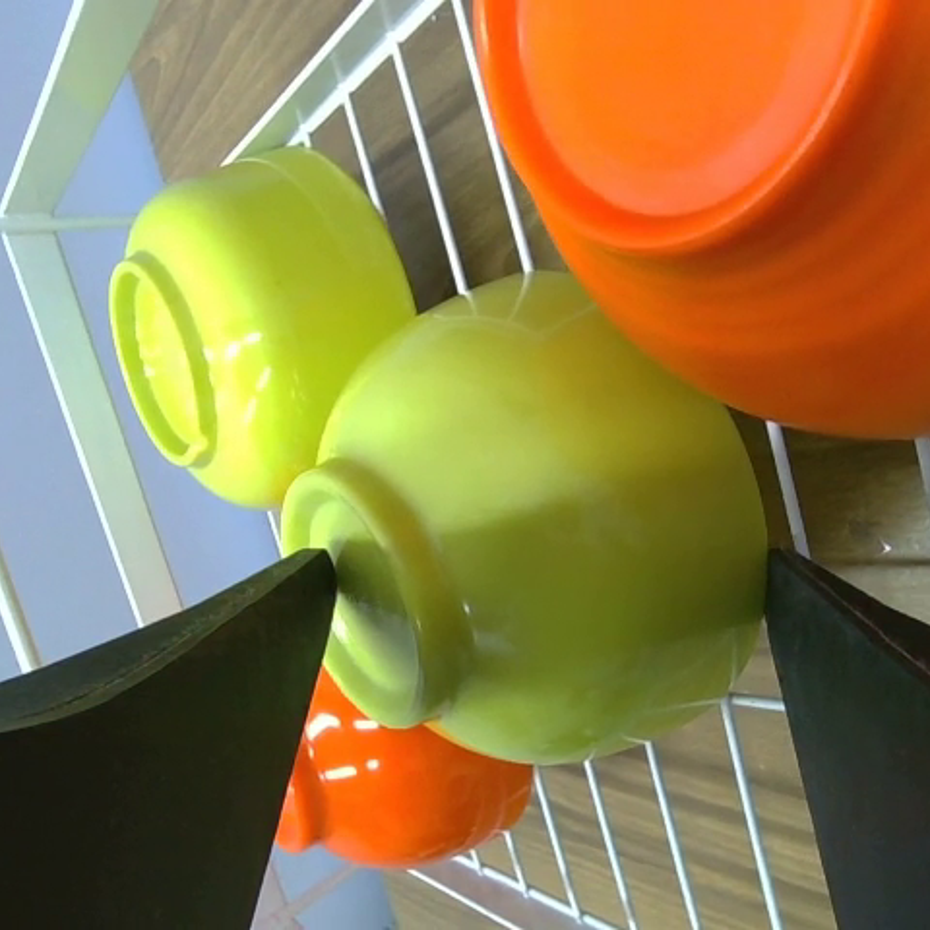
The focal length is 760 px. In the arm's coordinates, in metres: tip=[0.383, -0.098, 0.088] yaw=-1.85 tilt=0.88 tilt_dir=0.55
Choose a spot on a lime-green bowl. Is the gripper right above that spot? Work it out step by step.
Lime-green bowl: pixel (555, 485)
Spot straight below the gripper: (546, 569)
Error right in the picture ≈ 0.012 m
Error up in the picture ≈ 0.023 m
Picture right, in the arm's axes = (cos(yaw), sin(yaw)) = (cos(-1.85), sin(-1.85)) = (-0.276, -0.961)
Picture up, in the arm's axes = (-sin(yaw), cos(yaw)) = (0.961, -0.276)
Move = error right · picture right + error up · picture up = 0.012 · (-0.276, -0.961) + 0.023 · (0.961, -0.276) = (0.019, -0.018) m
Target = tip + move = (0.383, -0.098) + (0.019, -0.018) = (0.402, -0.116) m
Distance to move = √(0.019² + (-0.018)²) = 0.026 m
Lined up (within 0.02 m)? 0.026 ≥ 0.02, so no
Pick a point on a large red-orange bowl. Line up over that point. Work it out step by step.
Large red-orange bowl: pixel (826, 194)
Spot straight below the gripper: (546, 569)
Error right in the picture ≈ 0.063 m
Error up in the picture ≈ 0.068 m
Picture right, in the arm's axes = (cos(yaw), sin(yaw)) = (cos(-1.85), sin(-1.85)) = (-0.276, -0.961)
Picture up, in the arm's axes = (-sin(yaw), cos(yaw)) = (0.961, -0.276)
Move = error right · picture right + error up · picture up = 0.063 · (-0.276, -0.961) + 0.068 · (0.961, -0.276) = (0.048, -0.079) m
Target = tip + move = (0.383, -0.098) + (0.048, -0.079) = (0.431, -0.177) m
Distance to move = √(0.048² + (-0.079)²) = 0.092 m
Lined up to begin with (within 0.02 m)? 0.092 ≥ 0.02, so no
